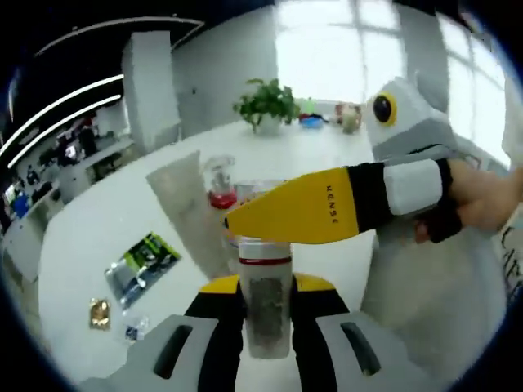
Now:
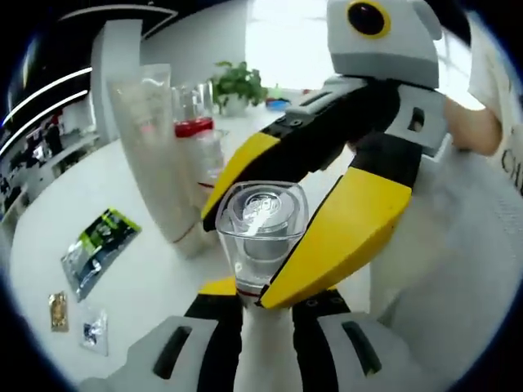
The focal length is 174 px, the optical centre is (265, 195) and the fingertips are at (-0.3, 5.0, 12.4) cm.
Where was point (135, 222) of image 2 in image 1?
[175, 250]
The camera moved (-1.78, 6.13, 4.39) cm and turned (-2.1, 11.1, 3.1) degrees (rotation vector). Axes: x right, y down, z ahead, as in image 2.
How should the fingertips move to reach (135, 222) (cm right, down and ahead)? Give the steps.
In image 1: (175, 250)
Lens distortion: too large to triangulate
Depth by eye ≈ 20.8 cm
Right of the camera ≈ -19.8 cm
Down from the camera ≈ 4.1 cm
Offset = (right, down, depth) - fingertips = (-19.8, 4.1, 20.8) - (-0.3, 5.0, 12.4) = (-19.5, -0.9, 8.4) cm
Between the fingers? no
